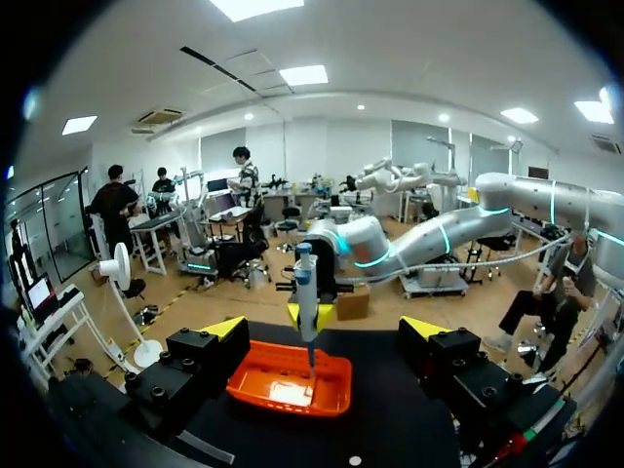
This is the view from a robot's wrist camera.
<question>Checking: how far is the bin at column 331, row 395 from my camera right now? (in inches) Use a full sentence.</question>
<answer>The estimated depth of the bin at column 331, row 395 from the camera is 15.8 in.</answer>
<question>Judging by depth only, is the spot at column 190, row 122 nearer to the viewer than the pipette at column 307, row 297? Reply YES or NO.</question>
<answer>NO</answer>
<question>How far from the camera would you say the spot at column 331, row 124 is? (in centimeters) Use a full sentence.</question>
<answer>The z-distance from the camera to the spot at column 331, row 124 is 433.8 cm.</answer>
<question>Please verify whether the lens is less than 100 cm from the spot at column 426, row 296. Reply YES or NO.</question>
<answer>NO</answer>
